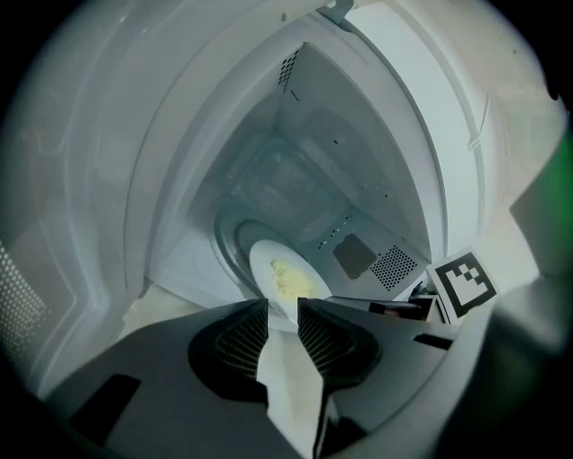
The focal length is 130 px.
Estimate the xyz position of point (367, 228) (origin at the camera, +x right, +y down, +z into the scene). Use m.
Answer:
(0.191, -0.008, 0.289)

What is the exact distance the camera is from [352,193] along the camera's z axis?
0.295 meters

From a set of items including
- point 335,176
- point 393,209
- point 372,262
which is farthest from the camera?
point 335,176

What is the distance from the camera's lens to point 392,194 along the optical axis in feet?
0.552

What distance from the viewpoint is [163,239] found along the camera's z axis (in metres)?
0.084

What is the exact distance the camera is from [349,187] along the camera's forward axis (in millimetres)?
286

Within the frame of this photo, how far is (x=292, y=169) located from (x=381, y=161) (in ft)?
0.718

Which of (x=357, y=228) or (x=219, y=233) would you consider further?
(x=357, y=228)

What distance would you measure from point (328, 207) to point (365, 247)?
15.8 cm

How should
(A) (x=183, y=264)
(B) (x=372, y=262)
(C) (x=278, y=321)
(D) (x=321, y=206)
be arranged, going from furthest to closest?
(D) (x=321, y=206) > (B) (x=372, y=262) > (C) (x=278, y=321) > (A) (x=183, y=264)

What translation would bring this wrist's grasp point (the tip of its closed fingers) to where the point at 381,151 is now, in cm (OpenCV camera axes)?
(9.9, -14.3, 1.0)

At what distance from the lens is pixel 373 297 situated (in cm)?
19.9

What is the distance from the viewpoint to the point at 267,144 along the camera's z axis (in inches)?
10.79

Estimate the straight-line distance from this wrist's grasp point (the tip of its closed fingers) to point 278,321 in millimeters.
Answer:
68

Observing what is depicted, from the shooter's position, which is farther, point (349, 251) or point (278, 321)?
point (349, 251)

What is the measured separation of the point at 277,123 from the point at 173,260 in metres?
0.272

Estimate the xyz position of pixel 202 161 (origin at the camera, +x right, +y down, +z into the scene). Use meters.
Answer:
(-0.051, -0.043, 0.070)

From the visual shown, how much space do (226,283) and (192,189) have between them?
9.7 cm

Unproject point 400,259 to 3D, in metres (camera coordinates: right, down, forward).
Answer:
(0.201, 0.049, 0.193)

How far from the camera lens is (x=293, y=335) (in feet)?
0.595

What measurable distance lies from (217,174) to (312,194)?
0.237 m

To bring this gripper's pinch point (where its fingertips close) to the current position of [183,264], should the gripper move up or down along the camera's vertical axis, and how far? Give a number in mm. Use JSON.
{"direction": "up", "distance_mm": 22}

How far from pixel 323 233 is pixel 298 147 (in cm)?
24.9

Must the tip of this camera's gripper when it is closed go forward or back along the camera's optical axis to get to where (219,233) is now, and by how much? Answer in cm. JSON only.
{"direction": "forward", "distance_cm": 5.6}

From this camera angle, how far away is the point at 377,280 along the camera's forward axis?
0.209 m

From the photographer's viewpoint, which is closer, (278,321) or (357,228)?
(278,321)

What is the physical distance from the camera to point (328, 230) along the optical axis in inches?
15.55
